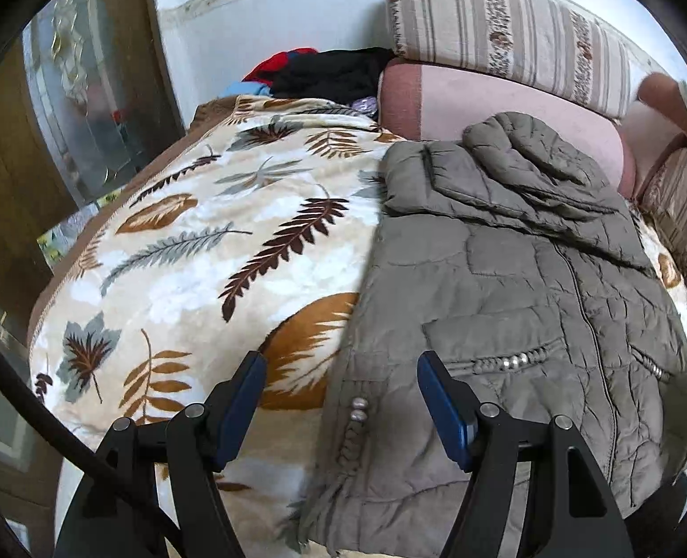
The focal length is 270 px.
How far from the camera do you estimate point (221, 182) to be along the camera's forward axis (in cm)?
44.3

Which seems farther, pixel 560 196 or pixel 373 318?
pixel 560 196

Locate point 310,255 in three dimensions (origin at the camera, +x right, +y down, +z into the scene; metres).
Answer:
(-0.037, -0.026, 0.311)

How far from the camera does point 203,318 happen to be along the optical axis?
251 mm

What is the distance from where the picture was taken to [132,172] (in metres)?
0.735

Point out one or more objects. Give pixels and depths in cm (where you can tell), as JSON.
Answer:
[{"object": "glass cabinet door", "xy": [79, 99]}, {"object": "leaf-patterned blanket", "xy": [203, 254], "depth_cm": 31.2}, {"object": "grey-olive quilted jacket", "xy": [500, 298], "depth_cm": 22.6}, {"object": "pink cushion", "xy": [478, 108], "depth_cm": 49.1}]

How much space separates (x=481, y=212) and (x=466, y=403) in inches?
11.35

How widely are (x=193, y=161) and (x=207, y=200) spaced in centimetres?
20.6

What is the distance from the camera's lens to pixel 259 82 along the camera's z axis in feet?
2.277

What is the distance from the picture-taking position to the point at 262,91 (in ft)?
2.234

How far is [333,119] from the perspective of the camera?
0.552 m

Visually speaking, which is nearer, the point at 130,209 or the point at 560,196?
the point at 560,196

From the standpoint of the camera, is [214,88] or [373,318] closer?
[373,318]

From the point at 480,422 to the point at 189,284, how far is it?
1.021ft

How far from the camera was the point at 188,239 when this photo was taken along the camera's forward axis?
335 millimetres

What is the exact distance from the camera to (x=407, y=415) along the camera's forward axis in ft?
0.542

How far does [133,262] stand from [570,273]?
0.595 metres

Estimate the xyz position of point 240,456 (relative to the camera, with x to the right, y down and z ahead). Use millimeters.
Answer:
(-81, 139, 170)
